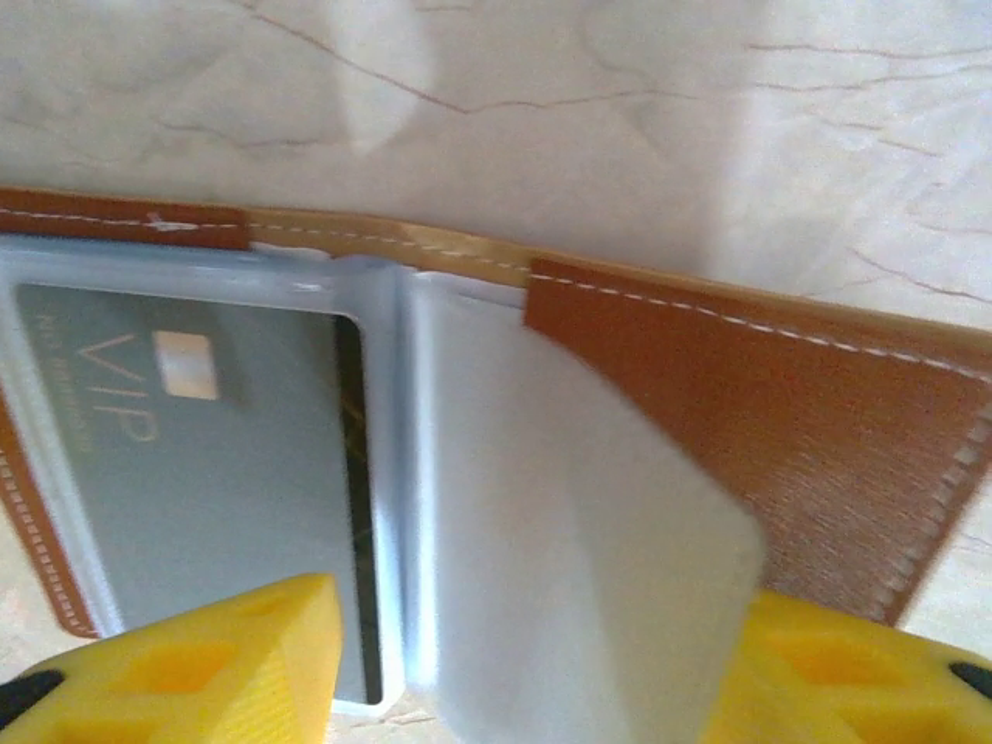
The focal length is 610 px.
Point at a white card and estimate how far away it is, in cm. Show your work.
Position in the image: (575, 526)
Endpoints: (438, 517), (735, 501)
Size in pixels = sqrt((735 - 438)^2 + (517 - 501)^2) = 297 px
Actual size ≈ 4.8 cm
Distance from the camera = focal length * actual size / size in pixels = 610 * 4.8 / 297 = 9.9 cm
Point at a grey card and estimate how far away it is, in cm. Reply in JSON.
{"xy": [203, 451], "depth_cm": 9.9}
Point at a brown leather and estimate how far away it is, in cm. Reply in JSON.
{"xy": [791, 434], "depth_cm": 8.2}
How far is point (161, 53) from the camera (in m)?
0.082
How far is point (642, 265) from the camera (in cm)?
8.9
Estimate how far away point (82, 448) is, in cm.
10.3
